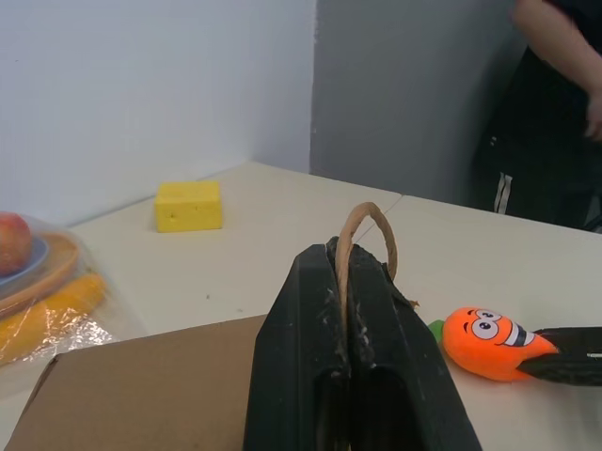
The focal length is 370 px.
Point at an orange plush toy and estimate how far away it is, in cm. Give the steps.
Location: (483, 340)
Edges: (512, 381), (521, 326)
Apparent span = √((521 − 512)² + (381 − 326)²) = 56 px
Physical span ≈ 4.7 cm
Distance from the camera = focal length × physical span ÷ apparent span = 370 × 4.7 ÷ 56 = 31.1 cm
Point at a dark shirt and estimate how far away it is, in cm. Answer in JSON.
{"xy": [533, 138], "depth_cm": 87.9}
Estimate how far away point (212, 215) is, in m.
0.60
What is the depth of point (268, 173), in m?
0.86
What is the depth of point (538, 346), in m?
0.30
